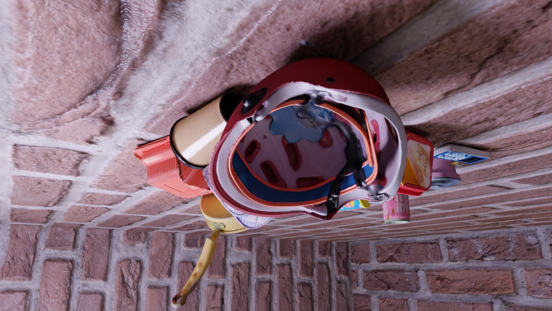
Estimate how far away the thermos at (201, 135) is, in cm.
61.5
